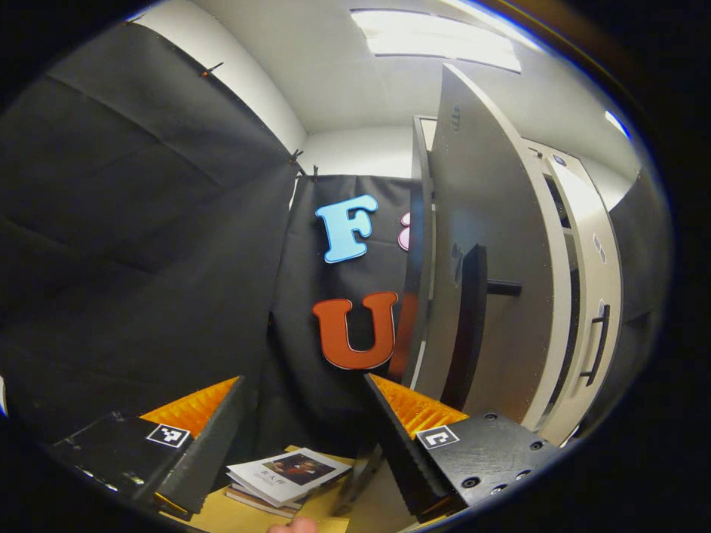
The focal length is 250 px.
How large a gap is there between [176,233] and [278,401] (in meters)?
0.759

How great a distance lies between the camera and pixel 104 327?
0.295 meters

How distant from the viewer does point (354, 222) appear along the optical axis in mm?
962

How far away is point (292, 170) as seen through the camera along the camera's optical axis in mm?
1022

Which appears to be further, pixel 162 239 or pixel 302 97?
pixel 302 97

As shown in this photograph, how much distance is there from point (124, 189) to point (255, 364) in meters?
0.736

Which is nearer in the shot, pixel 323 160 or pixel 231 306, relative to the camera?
pixel 231 306

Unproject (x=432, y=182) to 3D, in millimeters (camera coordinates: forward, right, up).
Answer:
(389, 141, 165)

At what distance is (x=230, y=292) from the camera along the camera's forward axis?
64.8 cm

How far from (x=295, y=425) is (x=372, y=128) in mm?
2333

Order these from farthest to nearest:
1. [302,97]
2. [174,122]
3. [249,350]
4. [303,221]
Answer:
1. [302,97]
2. [303,221]
3. [249,350]
4. [174,122]

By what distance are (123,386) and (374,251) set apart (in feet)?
3.152

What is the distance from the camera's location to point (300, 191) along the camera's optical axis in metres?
1.081

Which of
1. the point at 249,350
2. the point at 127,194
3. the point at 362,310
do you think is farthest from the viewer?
the point at 362,310

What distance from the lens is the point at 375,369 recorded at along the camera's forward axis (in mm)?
760

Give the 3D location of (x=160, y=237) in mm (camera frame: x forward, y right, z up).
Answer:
(441, -468, 88)

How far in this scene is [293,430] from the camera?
71.2 centimetres

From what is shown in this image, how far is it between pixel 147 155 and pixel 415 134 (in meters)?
0.622

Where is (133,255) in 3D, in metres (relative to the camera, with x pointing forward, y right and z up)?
(0.377, -0.499, 0.033)

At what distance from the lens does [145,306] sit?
0.403 metres

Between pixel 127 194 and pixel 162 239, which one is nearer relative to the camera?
pixel 127 194

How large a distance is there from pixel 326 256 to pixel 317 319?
275mm

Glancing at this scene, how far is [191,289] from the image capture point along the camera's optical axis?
52.9 centimetres
